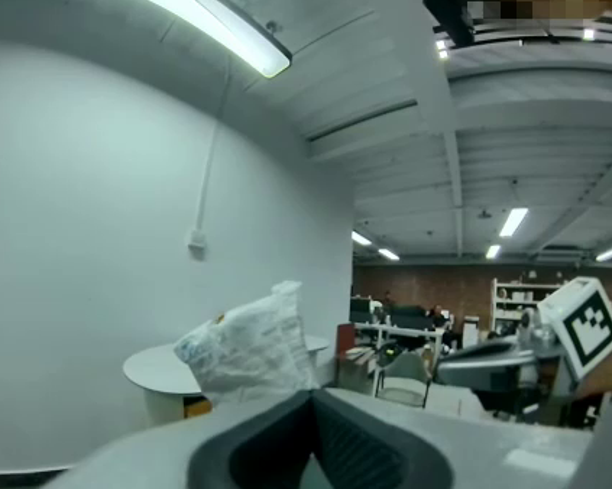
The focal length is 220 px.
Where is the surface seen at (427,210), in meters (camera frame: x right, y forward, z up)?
(1.814, 3.065, 0.552)

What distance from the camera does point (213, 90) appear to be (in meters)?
1.34

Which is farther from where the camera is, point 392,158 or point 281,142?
point 392,158

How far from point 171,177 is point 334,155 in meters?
1.42

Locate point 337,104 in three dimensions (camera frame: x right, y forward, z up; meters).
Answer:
(0.254, 1.662, 1.145)

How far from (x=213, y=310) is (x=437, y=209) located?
318.0 centimetres

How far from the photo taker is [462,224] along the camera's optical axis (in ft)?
11.48

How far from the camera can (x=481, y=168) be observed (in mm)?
2069

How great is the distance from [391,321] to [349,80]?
3812 mm

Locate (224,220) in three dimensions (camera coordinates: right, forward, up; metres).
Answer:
(-0.514, 1.353, 0.161)

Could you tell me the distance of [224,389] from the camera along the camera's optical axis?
106 millimetres

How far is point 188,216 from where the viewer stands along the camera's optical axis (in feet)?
3.83

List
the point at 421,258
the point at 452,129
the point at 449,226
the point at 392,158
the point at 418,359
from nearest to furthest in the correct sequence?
the point at 452,129 < the point at 418,359 < the point at 392,158 < the point at 449,226 < the point at 421,258

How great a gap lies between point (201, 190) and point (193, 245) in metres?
0.35

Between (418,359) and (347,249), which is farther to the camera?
(347,249)

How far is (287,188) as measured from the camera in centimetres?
183.8

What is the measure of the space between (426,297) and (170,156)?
18.036 ft

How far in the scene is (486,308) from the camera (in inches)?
162.19

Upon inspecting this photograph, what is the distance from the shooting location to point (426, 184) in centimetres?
263.6

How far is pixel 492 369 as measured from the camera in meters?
0.15

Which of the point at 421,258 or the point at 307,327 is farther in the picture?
the point at 421,258

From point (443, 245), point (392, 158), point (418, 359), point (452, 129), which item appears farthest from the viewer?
point (443, 245)

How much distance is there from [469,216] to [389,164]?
202.5cm
